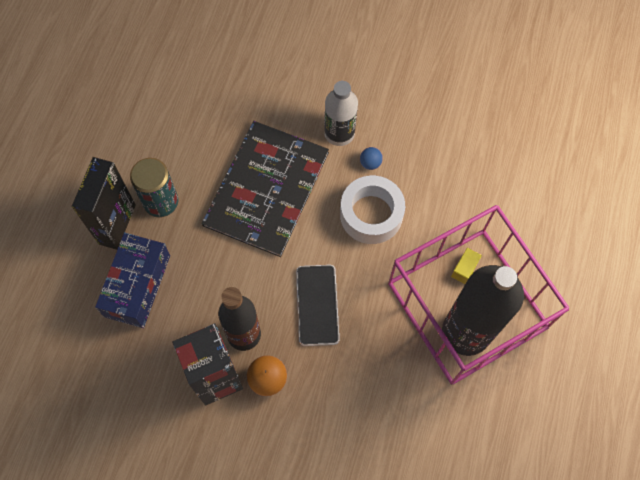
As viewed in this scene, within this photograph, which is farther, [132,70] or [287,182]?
[132,70]

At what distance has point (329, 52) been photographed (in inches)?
63.99

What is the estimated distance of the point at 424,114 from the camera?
1.578 m

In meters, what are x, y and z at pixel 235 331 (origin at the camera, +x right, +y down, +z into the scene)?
(-0.133, 0.144, 1.283)

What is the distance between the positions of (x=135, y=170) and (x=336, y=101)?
1.211ft

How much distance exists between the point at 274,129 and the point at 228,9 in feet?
0.987

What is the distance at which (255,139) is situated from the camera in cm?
153.9

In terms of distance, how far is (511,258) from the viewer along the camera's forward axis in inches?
58.08

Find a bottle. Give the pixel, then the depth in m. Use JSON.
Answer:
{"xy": [483, 309], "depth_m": 1.186}

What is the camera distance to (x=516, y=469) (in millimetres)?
1345

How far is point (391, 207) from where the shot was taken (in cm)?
149.6

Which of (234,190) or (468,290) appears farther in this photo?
(234,190)

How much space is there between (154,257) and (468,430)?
0.610 m

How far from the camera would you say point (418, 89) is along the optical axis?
62.88 inches

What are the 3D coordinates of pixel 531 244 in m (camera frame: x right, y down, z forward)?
(0.386, 0.008, 1.485)

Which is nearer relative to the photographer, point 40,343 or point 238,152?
point 40,343

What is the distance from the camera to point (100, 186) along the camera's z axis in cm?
132.2

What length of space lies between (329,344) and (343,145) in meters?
0.390
